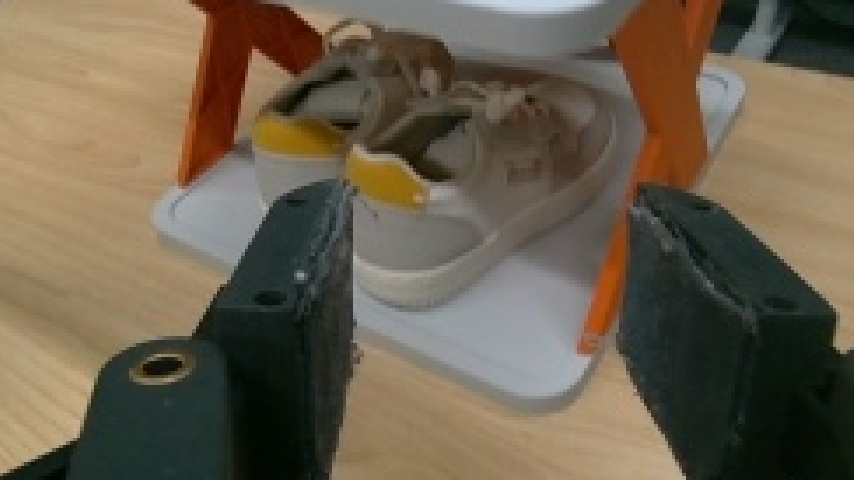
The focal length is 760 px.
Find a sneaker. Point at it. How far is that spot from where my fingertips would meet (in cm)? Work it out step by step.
Where the fingertips would meet: pixel (488, 275), depth: about 11.2 cm
Sneaker: pixel (495, 155), depth: about 31.7 cm
Forward = object depth - fingertip depth = 31.7 - 11.2 = 20.5 cm
Right of the fingertips: about 1.9 cm
Down from the fingertips: about -3.5 cm
Total distance = sqrt(forward^2 + right^2 + down^2) = sqrt(20.5^2 + 1.9^2 + (-3.5)^2) = 20.9 cm
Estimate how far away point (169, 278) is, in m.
0.374
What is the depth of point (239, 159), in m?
0.426
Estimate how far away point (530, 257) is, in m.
0.346
